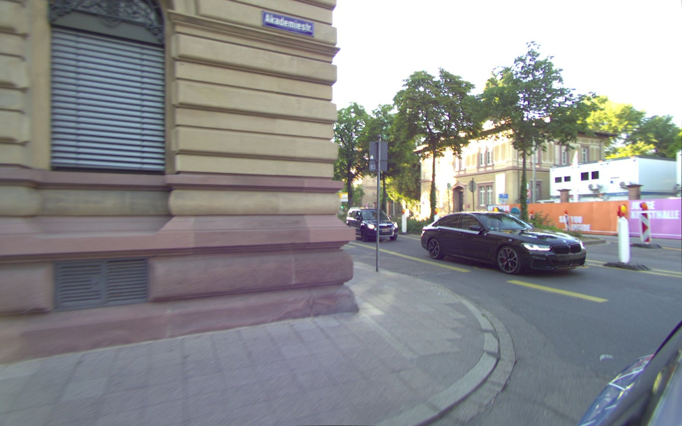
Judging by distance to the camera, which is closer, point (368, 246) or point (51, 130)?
point (51, 130)

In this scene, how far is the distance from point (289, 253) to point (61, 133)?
2.99m

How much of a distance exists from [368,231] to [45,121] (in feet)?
46.7

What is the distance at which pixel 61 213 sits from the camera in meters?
4.00

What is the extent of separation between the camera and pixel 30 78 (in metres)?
3.85

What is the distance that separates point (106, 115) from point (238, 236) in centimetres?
216

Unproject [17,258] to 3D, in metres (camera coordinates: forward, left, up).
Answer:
(3.52, 3.19, -0.48)

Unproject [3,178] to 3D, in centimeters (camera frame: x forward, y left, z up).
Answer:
(349, 330, 29)

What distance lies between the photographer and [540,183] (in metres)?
38.3

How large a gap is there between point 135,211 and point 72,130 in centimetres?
115

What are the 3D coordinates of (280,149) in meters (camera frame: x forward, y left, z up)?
(4.69, 0.75, 0.76)

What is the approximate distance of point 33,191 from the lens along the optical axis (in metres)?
3.74

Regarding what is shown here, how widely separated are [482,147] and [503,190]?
6018 mm

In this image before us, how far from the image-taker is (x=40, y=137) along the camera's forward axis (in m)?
3.96

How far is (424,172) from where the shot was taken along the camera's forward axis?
5119cm

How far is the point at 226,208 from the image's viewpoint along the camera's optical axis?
4.40 metres

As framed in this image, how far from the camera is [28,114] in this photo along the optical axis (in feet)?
12.3

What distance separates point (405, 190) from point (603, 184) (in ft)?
89.2

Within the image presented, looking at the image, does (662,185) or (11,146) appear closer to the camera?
(11,146)

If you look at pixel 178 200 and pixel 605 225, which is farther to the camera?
pixel 605 225

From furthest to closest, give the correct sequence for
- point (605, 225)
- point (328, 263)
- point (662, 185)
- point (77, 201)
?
point (662, 185)
point (605, 225)
point (328, 263)
point (77, 201)

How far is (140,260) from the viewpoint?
3969 mm

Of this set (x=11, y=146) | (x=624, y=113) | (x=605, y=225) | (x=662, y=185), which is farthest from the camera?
(x=624, y=113)
